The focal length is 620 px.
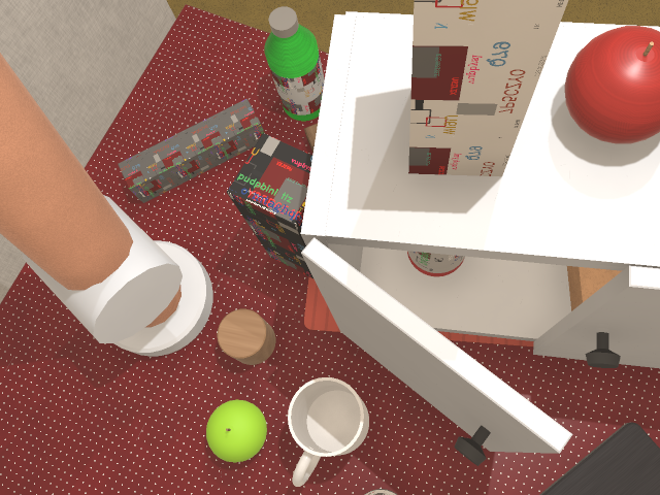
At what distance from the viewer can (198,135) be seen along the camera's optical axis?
757mm

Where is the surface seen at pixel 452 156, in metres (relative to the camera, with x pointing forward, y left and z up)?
(0.397, -0.079, 0.059)

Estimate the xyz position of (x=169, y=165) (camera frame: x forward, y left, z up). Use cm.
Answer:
(74.8, 19.3, 9.9)

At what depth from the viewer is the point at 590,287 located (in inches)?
24.83

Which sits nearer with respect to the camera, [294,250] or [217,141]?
[294,250]

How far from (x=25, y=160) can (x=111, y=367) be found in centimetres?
39.4

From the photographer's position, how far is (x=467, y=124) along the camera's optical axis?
35.7cm

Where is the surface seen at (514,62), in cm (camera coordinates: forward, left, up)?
(29.8, -8.9, 9.0)

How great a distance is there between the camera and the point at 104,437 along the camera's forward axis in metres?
0.701

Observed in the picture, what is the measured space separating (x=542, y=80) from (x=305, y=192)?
216mm

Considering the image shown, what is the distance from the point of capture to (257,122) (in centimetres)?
75.4

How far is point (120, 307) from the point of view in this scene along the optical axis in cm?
56.6

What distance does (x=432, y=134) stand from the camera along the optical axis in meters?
0.373

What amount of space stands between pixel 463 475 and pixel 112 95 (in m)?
0.685

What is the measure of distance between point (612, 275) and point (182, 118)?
1.835ft

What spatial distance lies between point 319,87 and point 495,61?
47.3 cm

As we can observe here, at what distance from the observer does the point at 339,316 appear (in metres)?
0.577

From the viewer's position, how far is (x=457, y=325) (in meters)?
0.678

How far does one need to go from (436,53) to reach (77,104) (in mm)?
665
